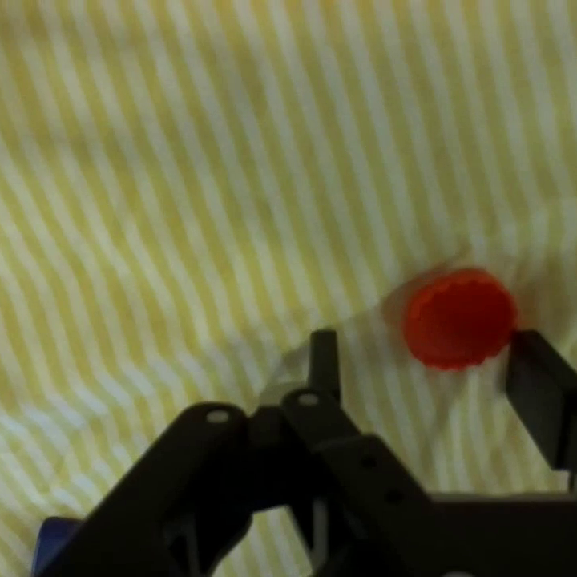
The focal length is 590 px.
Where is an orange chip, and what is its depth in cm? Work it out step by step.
Position in the image: (459, 319)
Edge pixels: (408, 346), (509, 295)
Apparent size = √((509 − 408)² + (346 − 295)²) = 113 px
True size ≈ 3.1 cm
Depth = focal length × true size / apparent size = 590 × 3.1 / 113 = 16.2 cm
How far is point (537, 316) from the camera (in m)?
0.165
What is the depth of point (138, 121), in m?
0.154
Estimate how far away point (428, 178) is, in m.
0.152
